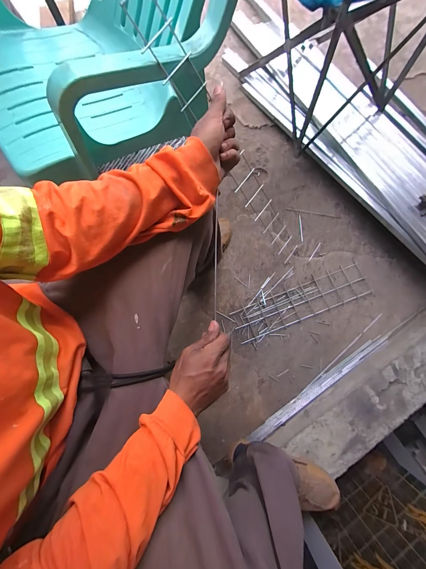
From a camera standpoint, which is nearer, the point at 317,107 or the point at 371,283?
the point at 371,283

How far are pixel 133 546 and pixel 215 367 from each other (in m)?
0.197

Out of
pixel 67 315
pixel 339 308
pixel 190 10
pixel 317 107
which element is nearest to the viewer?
pixel 67 315

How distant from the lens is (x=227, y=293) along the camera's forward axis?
2.803 ft

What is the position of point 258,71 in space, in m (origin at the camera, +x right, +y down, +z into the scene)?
(0.202, -0.941, 1.048)

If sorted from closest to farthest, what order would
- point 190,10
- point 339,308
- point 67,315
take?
point 67,315 → point 190,10 → point 339,308

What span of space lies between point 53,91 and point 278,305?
0.774 metres

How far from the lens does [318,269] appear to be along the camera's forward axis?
860 mm

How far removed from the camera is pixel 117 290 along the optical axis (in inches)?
14.23

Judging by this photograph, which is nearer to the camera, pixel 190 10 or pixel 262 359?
pixel 190 10

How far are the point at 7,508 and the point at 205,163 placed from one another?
16.99 inches

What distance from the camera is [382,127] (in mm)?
928

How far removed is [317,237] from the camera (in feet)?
2.914

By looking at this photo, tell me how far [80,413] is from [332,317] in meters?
0.773

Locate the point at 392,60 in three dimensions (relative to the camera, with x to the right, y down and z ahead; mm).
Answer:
(811, -1008, 1069)

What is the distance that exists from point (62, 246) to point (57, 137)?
467 millimetres

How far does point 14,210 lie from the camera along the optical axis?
0.252 meters

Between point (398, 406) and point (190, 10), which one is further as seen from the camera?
point (398, 406)

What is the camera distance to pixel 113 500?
0.248 m

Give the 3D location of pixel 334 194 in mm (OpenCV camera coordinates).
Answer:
(473, -349, 919)

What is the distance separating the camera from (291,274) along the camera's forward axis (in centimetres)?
85.9

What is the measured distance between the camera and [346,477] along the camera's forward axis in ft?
2.289

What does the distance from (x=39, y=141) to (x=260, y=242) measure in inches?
27.50
